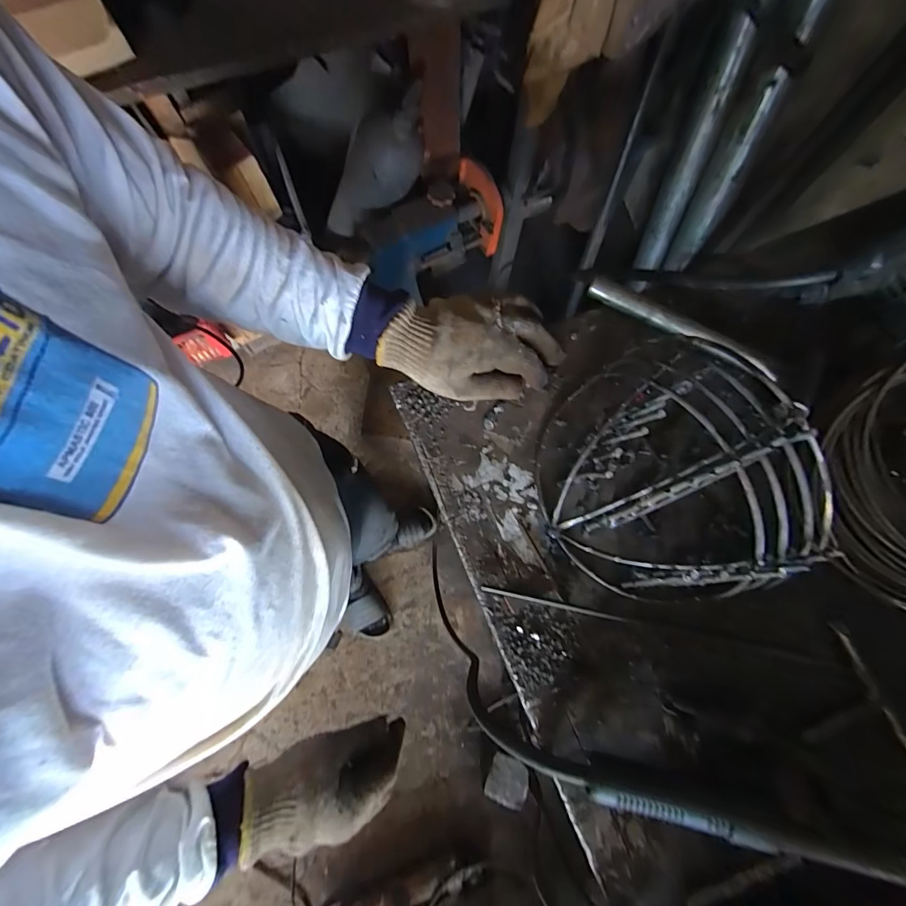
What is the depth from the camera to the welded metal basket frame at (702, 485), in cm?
35.6
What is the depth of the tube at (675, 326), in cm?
43.6
